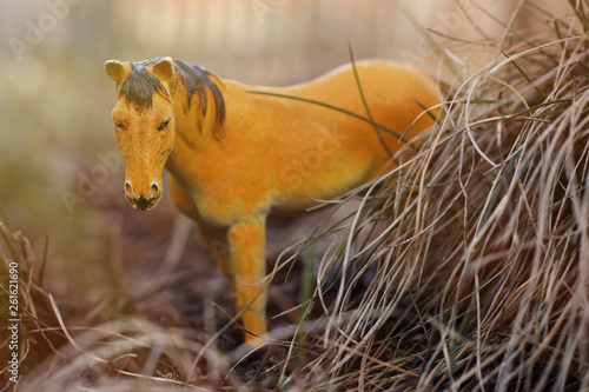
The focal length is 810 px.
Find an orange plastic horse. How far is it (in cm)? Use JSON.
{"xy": [256, 150], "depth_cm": 24.8}
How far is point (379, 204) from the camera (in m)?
0.26
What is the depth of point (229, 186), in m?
0.24
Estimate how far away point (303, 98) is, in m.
0.26
